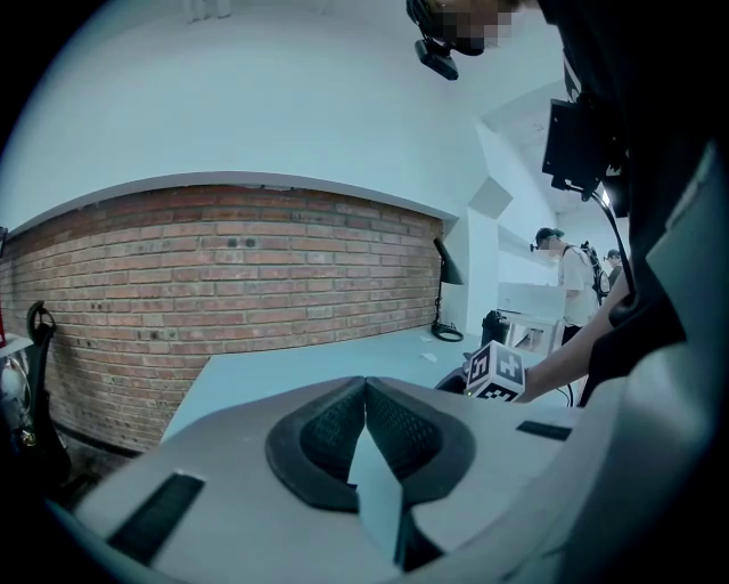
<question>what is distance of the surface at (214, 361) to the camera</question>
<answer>0.501 m</answer>
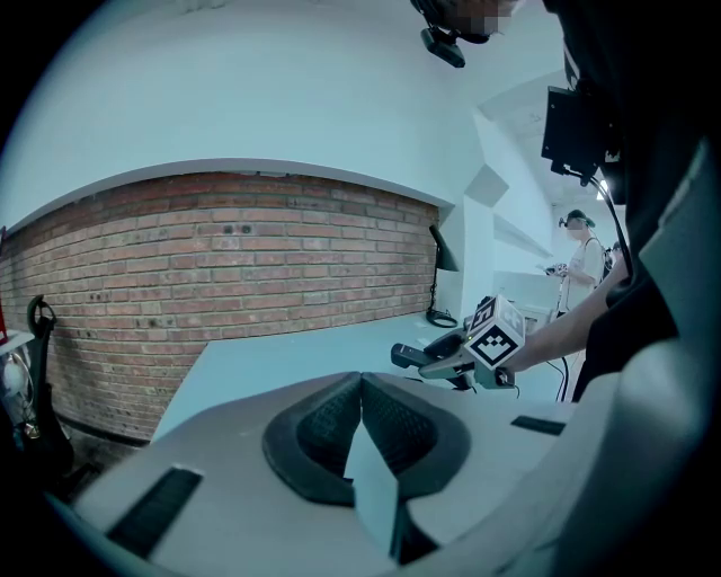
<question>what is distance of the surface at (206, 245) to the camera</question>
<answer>0.512 m</answer>
